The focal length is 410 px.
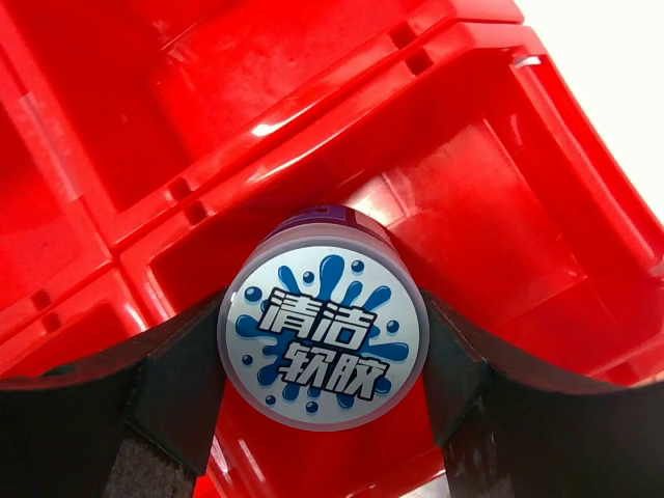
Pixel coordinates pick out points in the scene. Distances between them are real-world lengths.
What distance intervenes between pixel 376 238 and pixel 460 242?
84 millimetres

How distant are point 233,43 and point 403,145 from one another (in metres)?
0.110

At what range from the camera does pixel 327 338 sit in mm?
116

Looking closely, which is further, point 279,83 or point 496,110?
point 279,83

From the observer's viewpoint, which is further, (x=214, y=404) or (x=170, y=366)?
(x=214, y=404)

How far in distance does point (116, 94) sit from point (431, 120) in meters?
0.146

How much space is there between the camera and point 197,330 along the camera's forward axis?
106 mm

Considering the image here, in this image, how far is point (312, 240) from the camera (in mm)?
109

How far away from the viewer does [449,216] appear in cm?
19.7

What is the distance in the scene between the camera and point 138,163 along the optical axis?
0.571ft

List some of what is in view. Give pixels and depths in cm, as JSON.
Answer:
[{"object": "blue-white round tape roll", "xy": [324, 332], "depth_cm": 11.5}, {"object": "tray", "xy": [498, 187], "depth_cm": 19.3}]

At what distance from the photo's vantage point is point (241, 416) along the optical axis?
0.146 m

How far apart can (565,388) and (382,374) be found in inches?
2.47

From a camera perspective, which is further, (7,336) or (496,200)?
(496,200)

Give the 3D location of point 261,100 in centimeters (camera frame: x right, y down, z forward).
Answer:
(-4.1, -7.6, 21.1)

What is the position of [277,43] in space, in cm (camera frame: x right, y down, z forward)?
(-3.3, -10.5, 21.0)

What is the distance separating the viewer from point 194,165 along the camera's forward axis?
0.460 ft

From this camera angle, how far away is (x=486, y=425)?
0.235 feet
